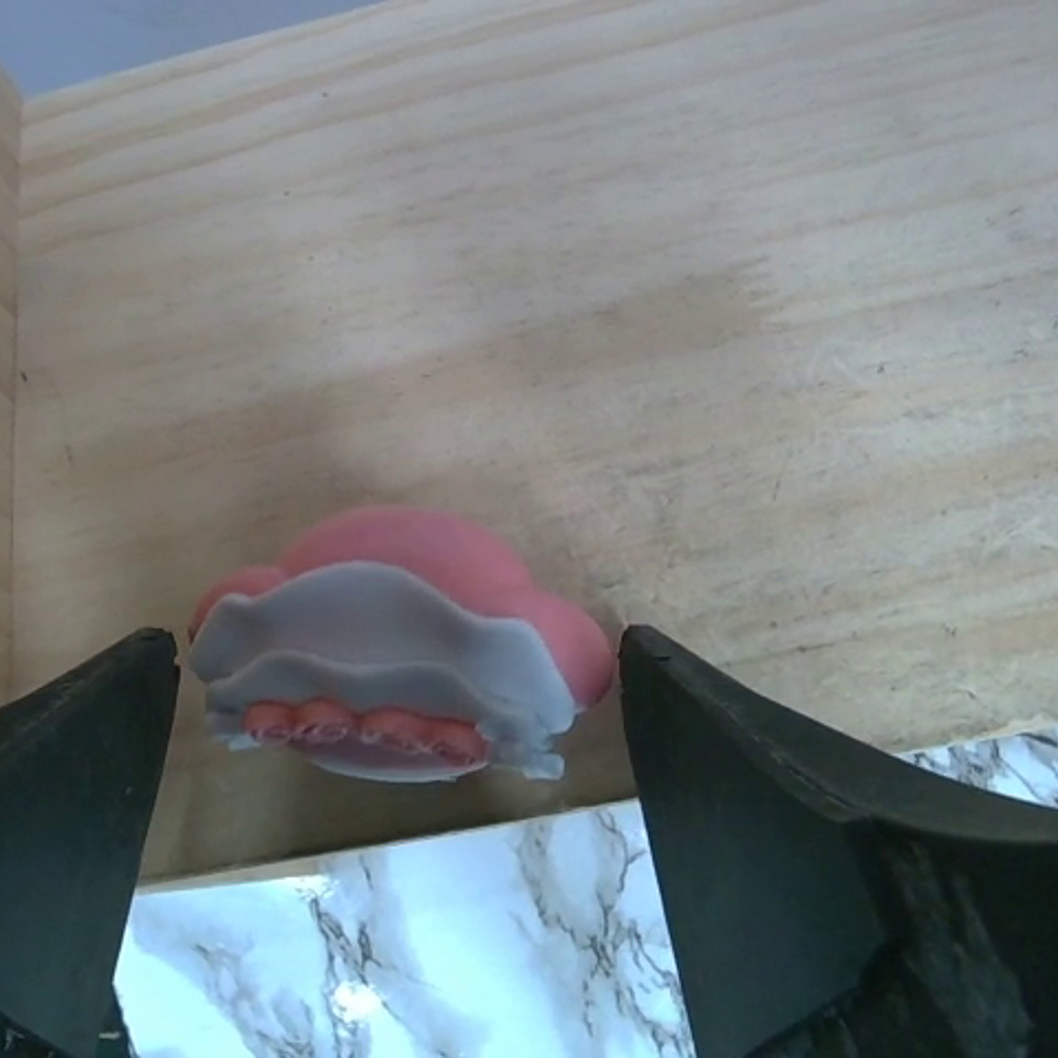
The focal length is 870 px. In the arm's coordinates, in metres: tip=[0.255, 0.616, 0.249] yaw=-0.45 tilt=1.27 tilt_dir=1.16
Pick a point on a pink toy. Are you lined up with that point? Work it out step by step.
Pink toy: at (402, 651)
Going straight down, the gripper lands at: (393, 648)
Error right in the picture ~ 0.009 m
Error up in the picture ~ -0.014 m
Picture right, in the arm's axes = (cos(yaw), sin(yaw)) = (cos(-0.45), sin(-0.45)) = (0.900, -0.435)
Picture up, in the arm's axes = (-sin(yaw), cos(yaw)) = (0.435, 0.900)
Move = error right * picture right + error up * picture up = 0.009 * (0.900, -0.435) + (-0.014) * (0.435, 0.900) = (0.002, -0.017) m
Target = tip + move = (0.255, 0.616) + (0.002, -0.017) = (0.257, 0.599) m
Length of the move = sqrt(0.002**2 + (-0.017)**2) = 0.017 m
Lined up (within 0.02 m)? 0.017 < 0.02, so yes
